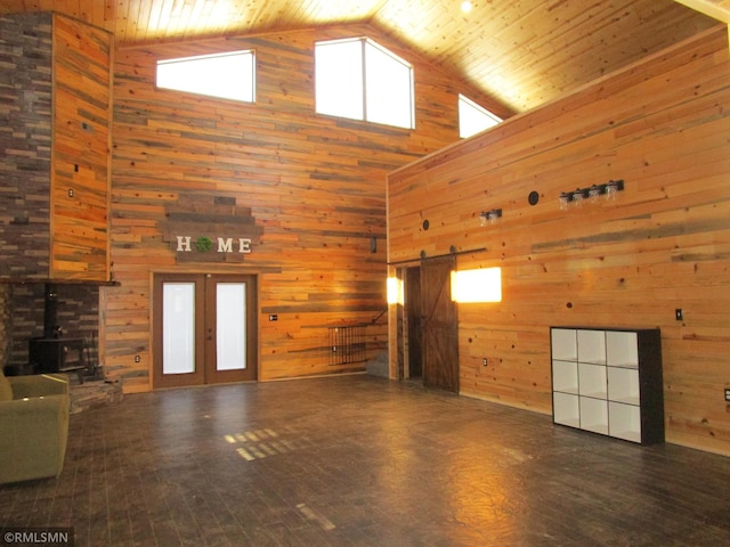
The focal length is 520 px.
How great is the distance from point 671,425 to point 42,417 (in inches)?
216

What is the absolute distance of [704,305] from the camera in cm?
461

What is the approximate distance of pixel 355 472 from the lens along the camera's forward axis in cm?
422

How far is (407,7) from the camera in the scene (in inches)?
376

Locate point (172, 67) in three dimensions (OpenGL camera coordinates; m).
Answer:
(-3.30, 3.54, -8.89)

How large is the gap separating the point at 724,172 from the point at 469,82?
7.61 metres

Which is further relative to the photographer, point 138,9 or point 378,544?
point 138,9

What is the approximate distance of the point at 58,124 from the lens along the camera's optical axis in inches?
270

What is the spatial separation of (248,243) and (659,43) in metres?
7.37

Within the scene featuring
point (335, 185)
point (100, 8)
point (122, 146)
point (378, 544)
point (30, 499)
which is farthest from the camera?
point (335, 185)

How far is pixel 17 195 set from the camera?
6.54 meters

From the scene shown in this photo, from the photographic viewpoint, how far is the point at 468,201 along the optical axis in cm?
747

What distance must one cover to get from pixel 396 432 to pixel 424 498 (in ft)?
6.24

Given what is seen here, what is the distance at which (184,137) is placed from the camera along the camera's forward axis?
887 cm

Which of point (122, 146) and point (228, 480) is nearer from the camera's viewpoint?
point (228, 480)

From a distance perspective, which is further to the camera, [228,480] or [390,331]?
[390,331]

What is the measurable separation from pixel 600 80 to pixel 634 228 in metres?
1.67

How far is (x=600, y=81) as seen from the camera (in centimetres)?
557

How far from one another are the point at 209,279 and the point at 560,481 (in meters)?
6.71

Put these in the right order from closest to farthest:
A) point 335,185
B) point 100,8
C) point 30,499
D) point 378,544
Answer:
point 378,544 < point 30,499 < point 100,8 < point 335,185

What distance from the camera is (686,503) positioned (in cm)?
345

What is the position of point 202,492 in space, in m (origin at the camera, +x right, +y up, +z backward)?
(-1.20, -1.62, -3.83)

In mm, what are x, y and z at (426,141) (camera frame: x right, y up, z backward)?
(1317, 2843, -11172)
